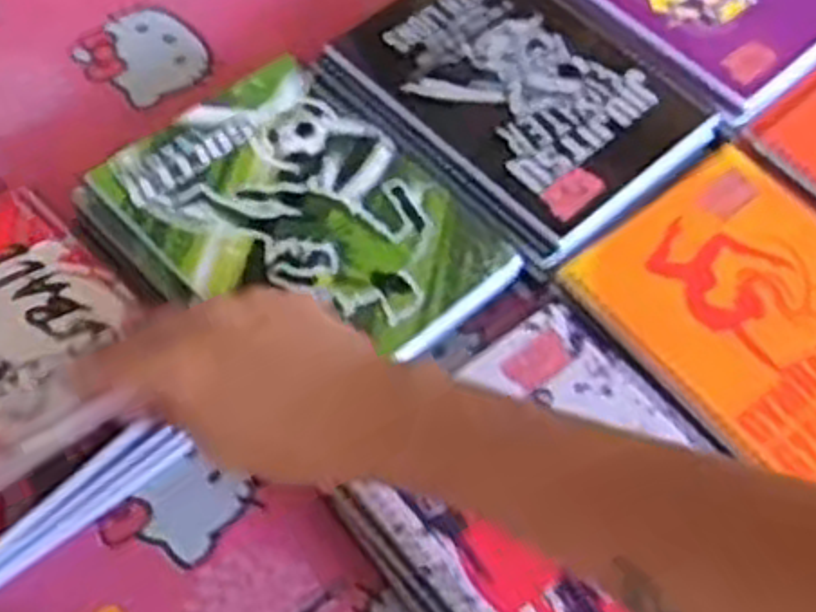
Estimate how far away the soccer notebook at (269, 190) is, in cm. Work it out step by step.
Edge pixels: (174, 120), (426, 352)
True size ≈ 18.6 cm
Apparent size = √((426 - 174)² + (352 - 120)²) = 343 px
Focal length ≈ 1230 px
Distance from the camera = focal length × true size / apparent size = 1230 × 18.6 / 343 = 66.7 cm
